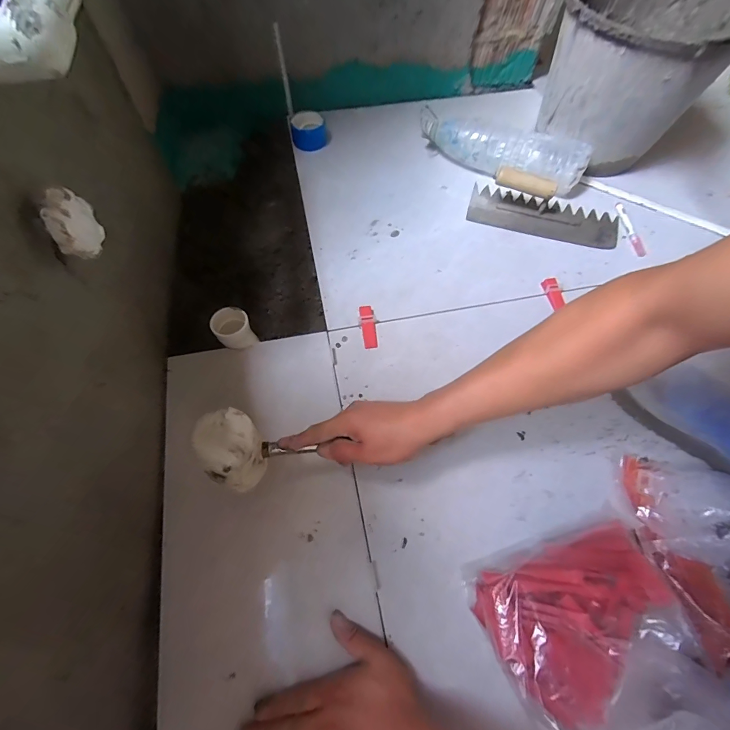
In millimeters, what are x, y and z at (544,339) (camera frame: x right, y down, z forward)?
(163, -23, 331)

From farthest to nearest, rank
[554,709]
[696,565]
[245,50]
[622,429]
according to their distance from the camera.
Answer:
1. [245,50]
2. [622,429]
3. [696,565]
4. [554,709]

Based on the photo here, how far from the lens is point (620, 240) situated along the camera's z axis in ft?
2.232

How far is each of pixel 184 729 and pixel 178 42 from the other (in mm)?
1049

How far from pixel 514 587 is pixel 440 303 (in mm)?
417

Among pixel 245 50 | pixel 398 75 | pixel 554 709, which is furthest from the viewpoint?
pixel 398 75

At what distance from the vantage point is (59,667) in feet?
0.979

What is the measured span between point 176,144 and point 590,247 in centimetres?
82.2

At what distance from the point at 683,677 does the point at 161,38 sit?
3.903ft

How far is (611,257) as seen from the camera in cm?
66.3

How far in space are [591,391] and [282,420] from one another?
1.239ft

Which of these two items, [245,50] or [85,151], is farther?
[245,50]

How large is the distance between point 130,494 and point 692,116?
131.4 centimetres

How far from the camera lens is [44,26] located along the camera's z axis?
0.221m

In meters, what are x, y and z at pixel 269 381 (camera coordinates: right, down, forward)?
(-0.144, 0.024, 0.552)

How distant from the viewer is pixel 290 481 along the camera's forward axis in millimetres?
485

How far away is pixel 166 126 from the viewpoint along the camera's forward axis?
0.705 m

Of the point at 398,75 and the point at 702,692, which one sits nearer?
the point at 702,692

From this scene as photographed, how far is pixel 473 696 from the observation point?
38.2 centimetres

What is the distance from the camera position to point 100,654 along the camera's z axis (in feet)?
1.113

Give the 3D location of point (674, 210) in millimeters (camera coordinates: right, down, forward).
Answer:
(610, -305, 722)

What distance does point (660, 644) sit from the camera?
383 mm
